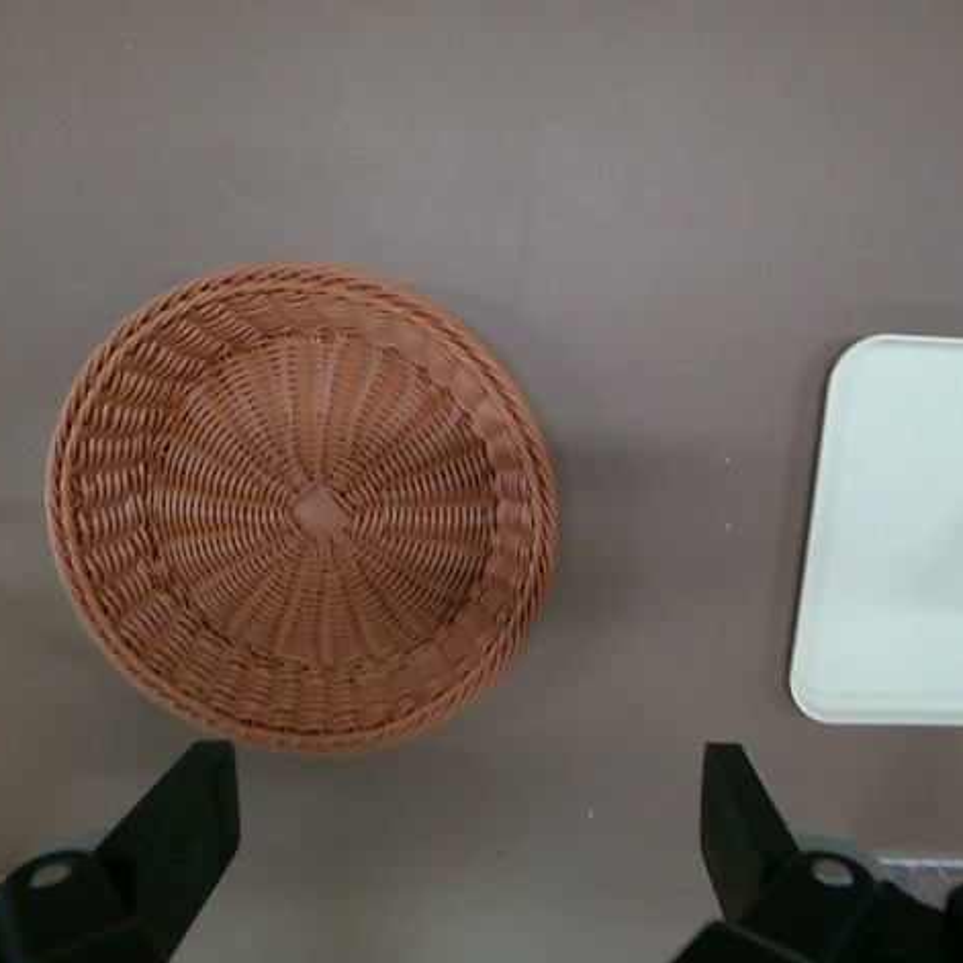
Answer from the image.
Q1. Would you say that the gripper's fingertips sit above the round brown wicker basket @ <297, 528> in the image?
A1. No.

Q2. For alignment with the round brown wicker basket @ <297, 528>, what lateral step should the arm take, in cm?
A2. Approximately 14 cm to the left.

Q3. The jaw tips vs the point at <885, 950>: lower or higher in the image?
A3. The jaw tips are higher in the image.

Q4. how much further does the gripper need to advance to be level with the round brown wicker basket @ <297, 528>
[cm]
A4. 34 cm or so.

